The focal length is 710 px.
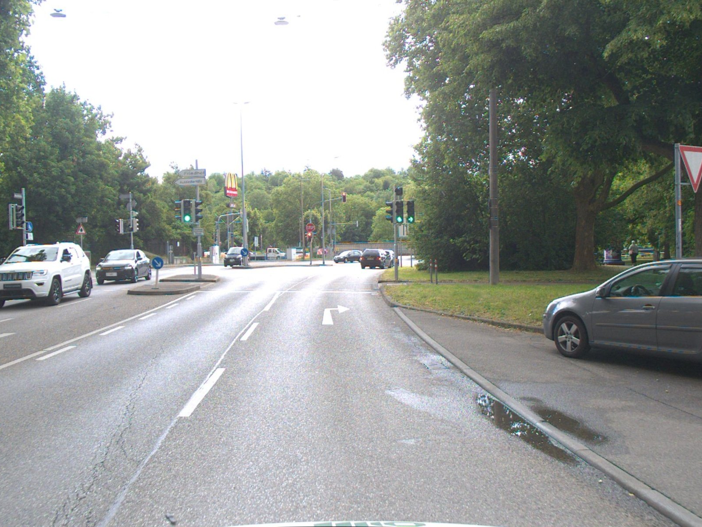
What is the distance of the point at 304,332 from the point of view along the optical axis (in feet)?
46.1

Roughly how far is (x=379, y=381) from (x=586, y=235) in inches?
1099

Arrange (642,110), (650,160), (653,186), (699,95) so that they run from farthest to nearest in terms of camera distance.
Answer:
1. (653,186)
2. (650,160)
3. (699,95)
4. (642,110)

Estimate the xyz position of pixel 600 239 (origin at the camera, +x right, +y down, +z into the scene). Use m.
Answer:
(13.66, -1.28, 39.18)

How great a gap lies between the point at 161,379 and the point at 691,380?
654 centimetres

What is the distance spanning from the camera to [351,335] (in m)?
13.6

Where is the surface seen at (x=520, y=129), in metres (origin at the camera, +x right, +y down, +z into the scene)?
(6.59, -4.99, 27.81)

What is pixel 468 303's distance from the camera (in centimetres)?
1719

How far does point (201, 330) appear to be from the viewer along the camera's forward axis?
1413cm

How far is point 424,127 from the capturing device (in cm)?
3530

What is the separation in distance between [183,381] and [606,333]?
5913 millimetres

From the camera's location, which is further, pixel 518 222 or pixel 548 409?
pixel 518 222

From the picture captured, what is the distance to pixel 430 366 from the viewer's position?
403 inches

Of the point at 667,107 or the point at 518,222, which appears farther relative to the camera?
the point at 518,222

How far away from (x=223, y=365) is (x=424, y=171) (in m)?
30.6

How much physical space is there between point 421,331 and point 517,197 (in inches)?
945

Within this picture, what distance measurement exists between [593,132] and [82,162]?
5145cm

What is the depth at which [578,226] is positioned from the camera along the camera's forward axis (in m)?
35.0

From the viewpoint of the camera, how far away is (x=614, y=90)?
59.4 feet

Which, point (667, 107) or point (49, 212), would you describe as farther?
point (49, 212)

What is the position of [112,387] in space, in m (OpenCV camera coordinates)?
(-2.80, 1.38, 8.24)

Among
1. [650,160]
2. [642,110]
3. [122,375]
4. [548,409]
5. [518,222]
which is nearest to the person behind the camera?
[548,409]

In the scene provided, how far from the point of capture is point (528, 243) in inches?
1455
